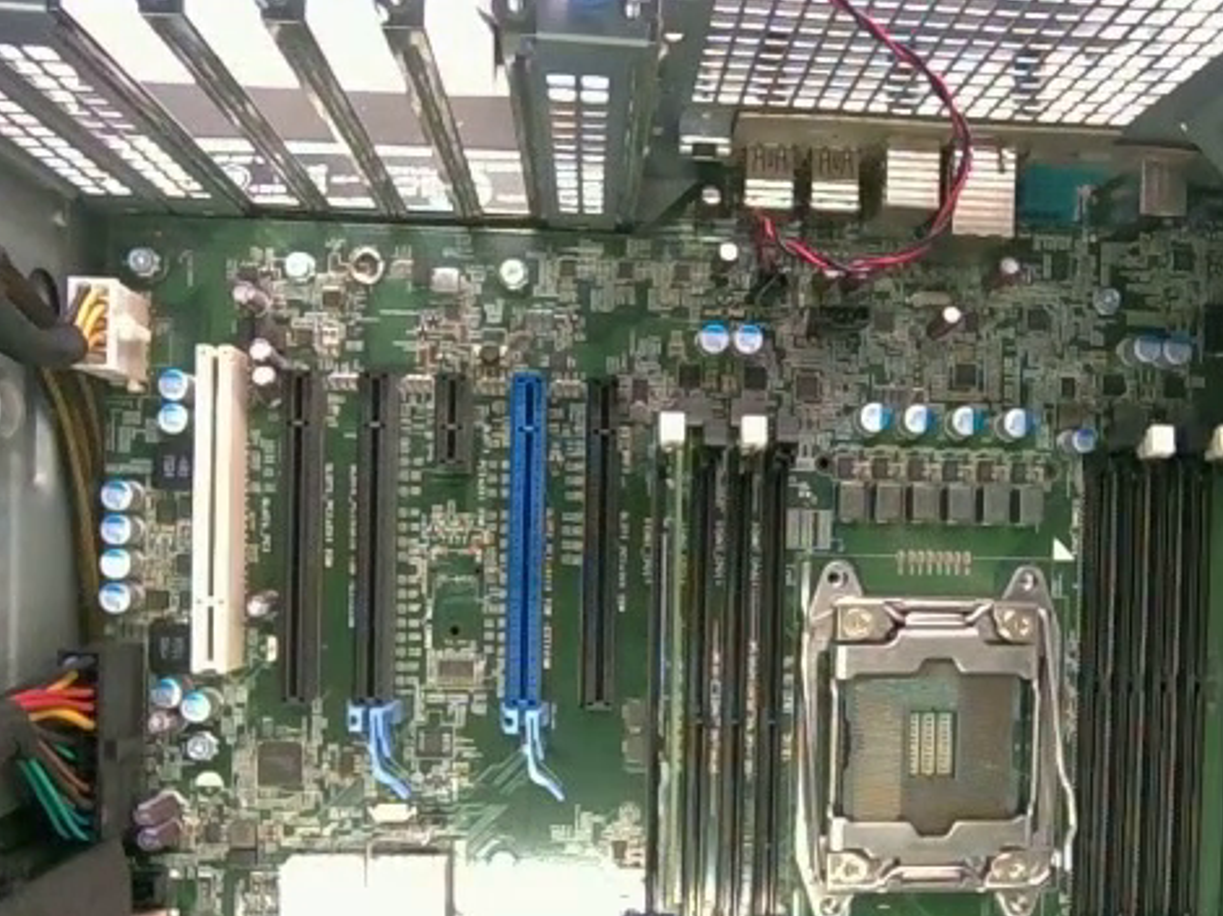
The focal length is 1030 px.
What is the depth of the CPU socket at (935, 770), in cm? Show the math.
Actual span ≈ 8.4 cm
Endpoints: (935, 599), (935, 891)
Span in the image = 891 - 599 = 292 px
Depth = focal length · actual span / span in the image = 1030 · 8.4 / 292 = 29.6 cm
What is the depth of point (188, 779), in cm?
28.3
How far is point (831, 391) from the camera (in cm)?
29.4
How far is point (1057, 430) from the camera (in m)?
0.30
